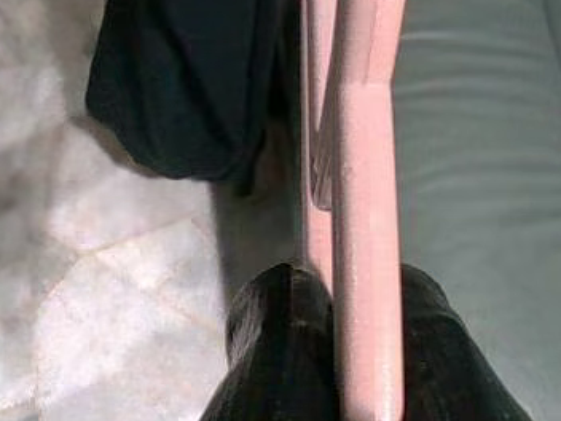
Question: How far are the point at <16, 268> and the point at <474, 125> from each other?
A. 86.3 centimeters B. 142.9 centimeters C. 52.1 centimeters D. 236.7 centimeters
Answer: C.

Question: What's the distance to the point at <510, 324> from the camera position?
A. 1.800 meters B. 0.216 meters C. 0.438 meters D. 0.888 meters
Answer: C.

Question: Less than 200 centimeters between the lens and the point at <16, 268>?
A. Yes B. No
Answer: A.

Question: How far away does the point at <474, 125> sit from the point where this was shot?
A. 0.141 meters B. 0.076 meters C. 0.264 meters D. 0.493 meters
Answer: D.

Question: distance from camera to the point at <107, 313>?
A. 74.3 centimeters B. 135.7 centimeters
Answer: A.

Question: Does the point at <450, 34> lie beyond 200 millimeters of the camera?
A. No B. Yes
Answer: B.

